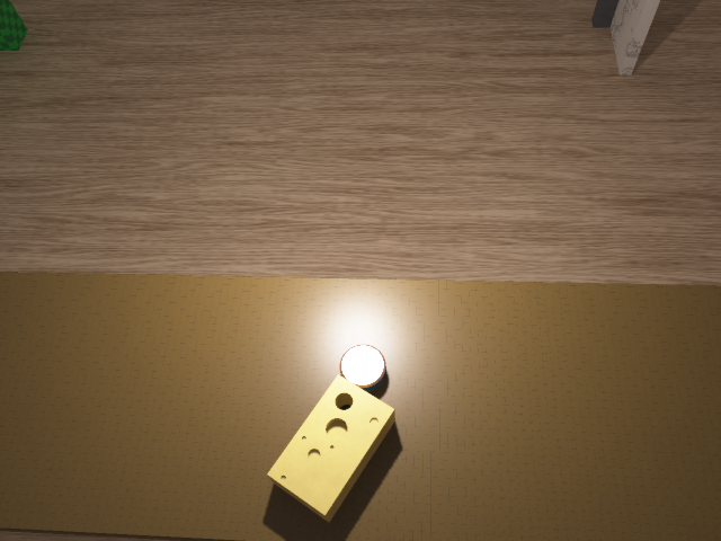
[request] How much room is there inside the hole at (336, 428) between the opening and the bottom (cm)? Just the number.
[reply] 1.4
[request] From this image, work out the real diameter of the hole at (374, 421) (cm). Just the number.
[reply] 1.5
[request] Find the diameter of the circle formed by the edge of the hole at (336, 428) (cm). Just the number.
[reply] 3.7
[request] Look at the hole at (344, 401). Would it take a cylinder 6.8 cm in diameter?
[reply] No
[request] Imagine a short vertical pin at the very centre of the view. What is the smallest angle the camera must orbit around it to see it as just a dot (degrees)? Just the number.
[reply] 30
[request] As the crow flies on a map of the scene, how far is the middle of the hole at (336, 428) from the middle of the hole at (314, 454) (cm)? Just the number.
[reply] 5.7
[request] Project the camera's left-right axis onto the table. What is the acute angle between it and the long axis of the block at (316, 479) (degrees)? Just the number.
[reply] 56
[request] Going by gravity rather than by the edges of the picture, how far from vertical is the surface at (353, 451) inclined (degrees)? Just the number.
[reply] 90
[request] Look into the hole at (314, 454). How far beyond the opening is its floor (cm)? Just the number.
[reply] 0.6
